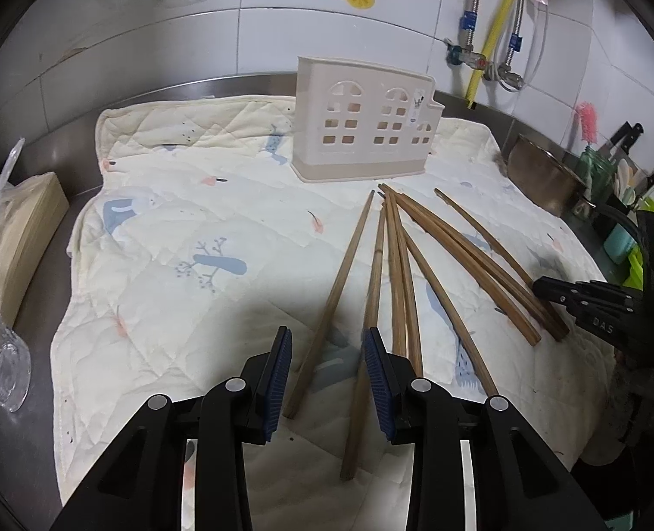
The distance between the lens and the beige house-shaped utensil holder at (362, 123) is 0.258 metres.
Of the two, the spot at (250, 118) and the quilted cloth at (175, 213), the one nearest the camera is the quilted cloth at (175, 213).
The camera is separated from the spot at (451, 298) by 0.199 metres.
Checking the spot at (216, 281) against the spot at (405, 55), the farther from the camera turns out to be the spot at (405, 55).
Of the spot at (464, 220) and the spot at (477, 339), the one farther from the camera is the spot at (464, 220).
